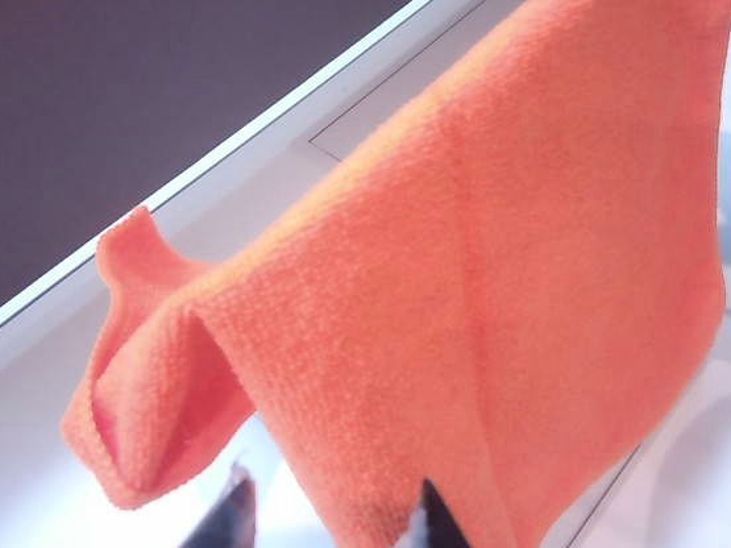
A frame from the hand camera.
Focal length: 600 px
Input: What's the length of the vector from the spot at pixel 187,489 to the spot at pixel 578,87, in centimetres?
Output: 28.7
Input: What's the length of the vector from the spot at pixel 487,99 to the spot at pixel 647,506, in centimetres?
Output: 23.4
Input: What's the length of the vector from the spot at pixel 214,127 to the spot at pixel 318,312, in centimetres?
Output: 35.9
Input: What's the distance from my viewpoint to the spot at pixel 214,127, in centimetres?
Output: 46.0
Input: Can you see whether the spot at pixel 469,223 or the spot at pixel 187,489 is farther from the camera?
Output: spot at pixel 187,489
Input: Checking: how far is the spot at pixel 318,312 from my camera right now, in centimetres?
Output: 13.9
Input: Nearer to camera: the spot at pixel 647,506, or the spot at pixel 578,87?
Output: spot at pixel 578,87
